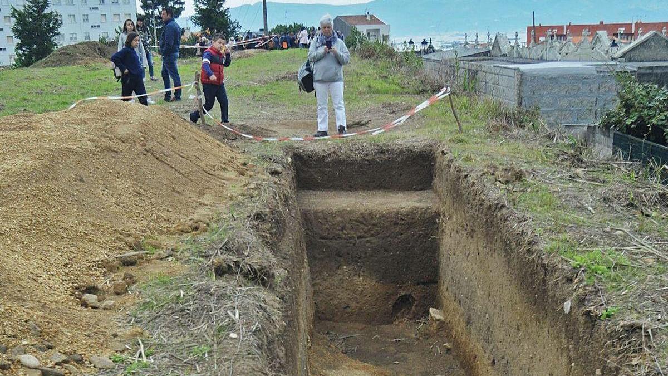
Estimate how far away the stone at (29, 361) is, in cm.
319.5
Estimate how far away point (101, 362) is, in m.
3.404
